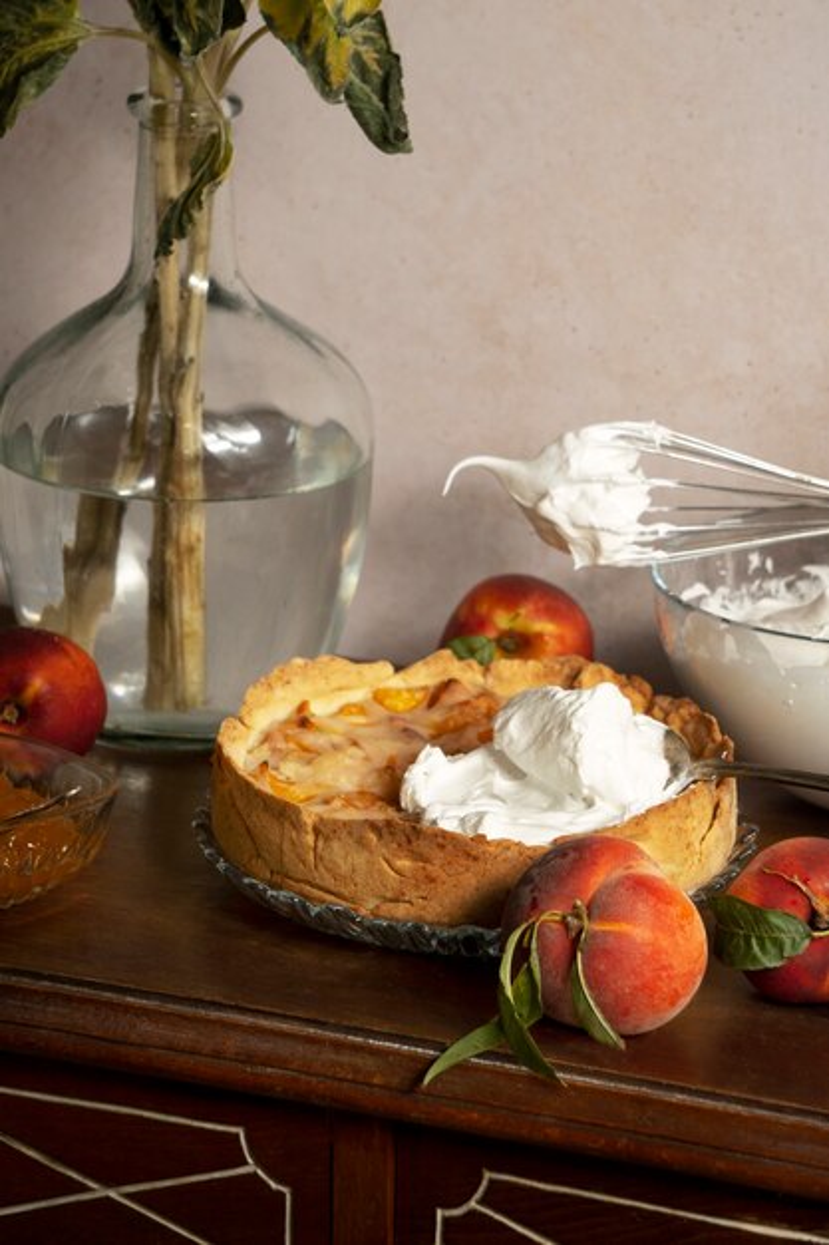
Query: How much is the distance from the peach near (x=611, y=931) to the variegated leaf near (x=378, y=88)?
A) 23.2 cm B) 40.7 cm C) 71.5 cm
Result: B
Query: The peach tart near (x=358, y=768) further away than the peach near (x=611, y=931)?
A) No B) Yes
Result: B
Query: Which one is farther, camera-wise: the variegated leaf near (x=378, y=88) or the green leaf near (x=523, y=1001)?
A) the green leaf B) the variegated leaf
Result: B
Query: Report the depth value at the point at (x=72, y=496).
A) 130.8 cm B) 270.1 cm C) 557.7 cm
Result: A
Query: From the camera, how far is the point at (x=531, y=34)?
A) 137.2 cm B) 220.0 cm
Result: A
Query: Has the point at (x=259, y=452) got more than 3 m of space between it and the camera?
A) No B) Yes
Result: A
